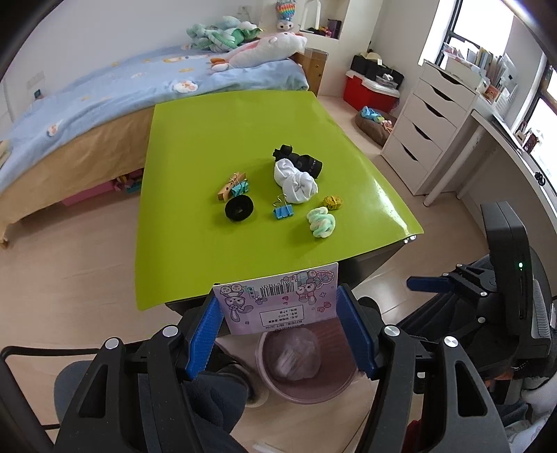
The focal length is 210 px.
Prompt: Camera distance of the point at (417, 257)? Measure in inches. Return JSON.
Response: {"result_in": 30.7}

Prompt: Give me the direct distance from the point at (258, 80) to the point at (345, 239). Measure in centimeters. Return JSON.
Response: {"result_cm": 58.7}

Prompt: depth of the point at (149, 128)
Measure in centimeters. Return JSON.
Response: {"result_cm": 52.7}

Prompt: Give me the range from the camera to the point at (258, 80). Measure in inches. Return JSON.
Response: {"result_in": 21.7}

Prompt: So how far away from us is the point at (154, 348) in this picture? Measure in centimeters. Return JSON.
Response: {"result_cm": 6.3}

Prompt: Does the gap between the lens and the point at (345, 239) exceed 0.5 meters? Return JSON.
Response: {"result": false}

